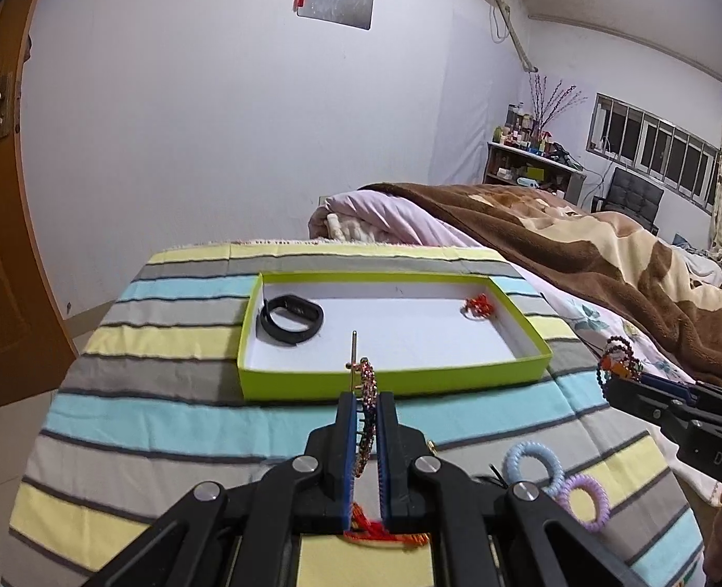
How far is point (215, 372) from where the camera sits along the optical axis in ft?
0.818

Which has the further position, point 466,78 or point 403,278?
point 466,78

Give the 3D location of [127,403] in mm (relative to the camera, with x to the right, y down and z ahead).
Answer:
(-195, 86, 202)

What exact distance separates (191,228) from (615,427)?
4.501 feet

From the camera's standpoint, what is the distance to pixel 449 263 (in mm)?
476

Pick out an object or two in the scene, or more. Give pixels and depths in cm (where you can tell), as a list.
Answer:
- black wristband [291, 320]: 32.0 cm
- blue coil hair tie [533, 463]
- pink beaded hoop earring [368, 393]
- lime-green box [395, 377]: 23.3 cm
- red knotted cord [379, 531]
- purple coil hair tie [585, 499]

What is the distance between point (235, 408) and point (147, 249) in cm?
114.5

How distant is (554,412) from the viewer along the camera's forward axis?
0.241 m

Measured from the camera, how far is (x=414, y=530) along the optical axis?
58 mm

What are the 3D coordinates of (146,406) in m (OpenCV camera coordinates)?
(-0.174, 0.087, 0.205)

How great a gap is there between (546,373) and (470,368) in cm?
11.6

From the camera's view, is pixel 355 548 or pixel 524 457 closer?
pixel 355 548

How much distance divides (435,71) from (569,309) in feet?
5.487

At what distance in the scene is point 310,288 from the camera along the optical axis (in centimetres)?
35.2

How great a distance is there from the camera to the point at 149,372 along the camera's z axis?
0.767 ft

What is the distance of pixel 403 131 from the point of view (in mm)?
1602

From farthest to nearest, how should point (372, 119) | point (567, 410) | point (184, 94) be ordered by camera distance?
1. point (372, 119)
2. point (184, 94)
3. point (567, 410)

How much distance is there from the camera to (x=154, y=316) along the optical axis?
0.995ft
